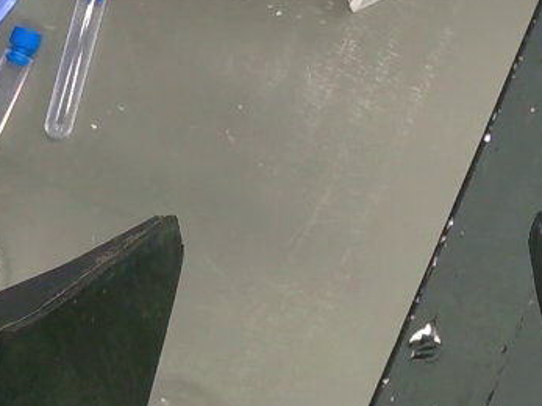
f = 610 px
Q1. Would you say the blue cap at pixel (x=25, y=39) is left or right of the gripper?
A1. Left for the blue cap at pixel (x=25, y=39).

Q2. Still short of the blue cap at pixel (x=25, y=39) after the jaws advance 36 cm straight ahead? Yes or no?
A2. no

